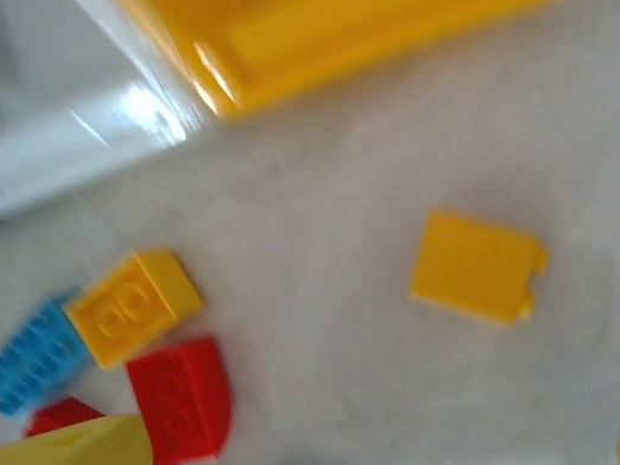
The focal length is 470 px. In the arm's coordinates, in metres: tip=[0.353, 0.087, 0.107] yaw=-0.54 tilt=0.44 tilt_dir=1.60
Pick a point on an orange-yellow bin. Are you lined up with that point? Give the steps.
Orange-yellow bin: at (321, 17)
Spot straight below the gripper: (440, 326)
Error right in the image ≈ -0.030 m
Error up in the image ≈ 0.103 m
Image right, in the arm's axes = (cos(yaw), sin(yaw)) = (cos(-0.54), sin(-0.54)) = (0.858, -0.514)
Image up, in the arm's axes = (-sin(yaw), cos(yaw)) = (0.514, 0.858)
Move = error right · image right + error up · image up = -0.030 · (0.858, -0.514) + 0.103 · (0.514, 0.858) = (0.027, 0.104) m
New position = tip + move = (0.353, 0.087) + (0.027, 0.104) = (0.380, 0.191) m
Distance to move = √(0.027² + 0.104²) = 0.107 m
Lined up (within 0.02 m)? 0.107 ≥ 0.02, so no
